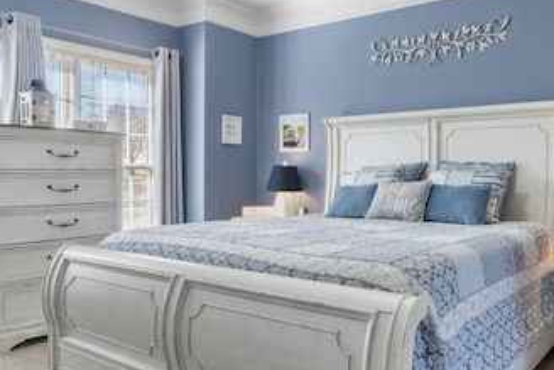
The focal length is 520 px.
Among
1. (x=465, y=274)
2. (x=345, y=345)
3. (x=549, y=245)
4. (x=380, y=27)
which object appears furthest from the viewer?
(x=380, y=27)

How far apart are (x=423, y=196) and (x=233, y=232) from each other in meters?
1.30

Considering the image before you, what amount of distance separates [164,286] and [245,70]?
334cm

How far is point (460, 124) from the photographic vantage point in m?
3.66

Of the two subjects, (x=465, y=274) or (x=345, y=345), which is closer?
(x=345, y=345)

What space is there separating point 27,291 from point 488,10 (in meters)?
3.73

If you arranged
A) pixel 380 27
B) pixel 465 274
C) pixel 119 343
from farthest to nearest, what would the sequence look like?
1. pixel 380 27
2. pixel 119 343
3. pixel 465 274

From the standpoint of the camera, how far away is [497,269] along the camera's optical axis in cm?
215

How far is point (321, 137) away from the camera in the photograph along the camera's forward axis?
4742 millimetres

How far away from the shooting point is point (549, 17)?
3331 mm

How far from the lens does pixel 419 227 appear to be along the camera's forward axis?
285cm

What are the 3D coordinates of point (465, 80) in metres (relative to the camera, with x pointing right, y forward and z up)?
(1.45, 3.77, 0.80)

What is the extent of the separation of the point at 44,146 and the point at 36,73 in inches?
26.0

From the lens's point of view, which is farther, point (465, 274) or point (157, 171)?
point (157, 171)

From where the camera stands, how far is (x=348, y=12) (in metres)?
4.49

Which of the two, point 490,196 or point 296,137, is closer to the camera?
point 490,196

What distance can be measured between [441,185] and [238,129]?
7.74ft

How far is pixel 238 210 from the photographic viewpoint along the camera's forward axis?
513 cm

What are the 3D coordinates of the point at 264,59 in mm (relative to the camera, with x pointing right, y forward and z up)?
(-97, 5188, 1245)

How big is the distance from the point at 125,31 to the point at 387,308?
12.9ft

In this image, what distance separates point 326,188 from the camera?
4549mm

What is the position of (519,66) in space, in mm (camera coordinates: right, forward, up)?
(1743, 3481, 851)

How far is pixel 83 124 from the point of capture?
385 centimetres
